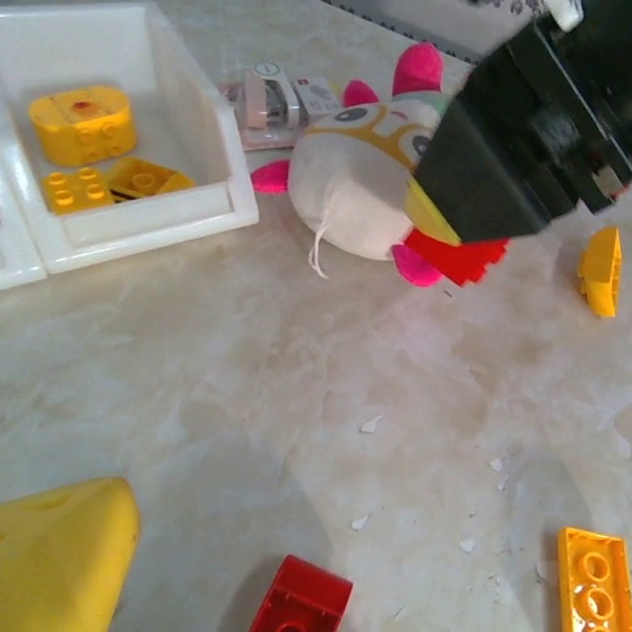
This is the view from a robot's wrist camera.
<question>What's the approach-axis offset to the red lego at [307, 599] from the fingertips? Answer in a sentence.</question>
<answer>The red lego at [307, 599] lies ahead of the gripper tips, along the gripper axis, by 6.9 cm.</answer>
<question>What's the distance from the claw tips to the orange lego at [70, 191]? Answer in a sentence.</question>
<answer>From the fingertips, the distance to the orange lego at [70, 191] comes to 28.3 cm.</answer>
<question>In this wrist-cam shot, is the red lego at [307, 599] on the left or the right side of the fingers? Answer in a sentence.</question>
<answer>The red lego at [307, 599] is positioned to the gripper's left.</answer>
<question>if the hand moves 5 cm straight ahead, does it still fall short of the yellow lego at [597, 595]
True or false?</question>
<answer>true</answer>
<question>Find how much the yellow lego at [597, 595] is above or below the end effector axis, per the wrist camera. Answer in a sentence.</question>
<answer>Viewed through the wrist-mounted camera, the yellow lego at [597, 595] is displaced vertically from the gripper's boresight by 15.1 cm down.</answer>
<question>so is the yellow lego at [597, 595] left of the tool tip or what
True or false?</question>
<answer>false</answer>
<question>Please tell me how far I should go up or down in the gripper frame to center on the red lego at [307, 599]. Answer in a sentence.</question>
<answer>The up/down move of the end effector in its own frame that lines it up with the red lego at [307, 599] is 12.3 cm down.</answer>
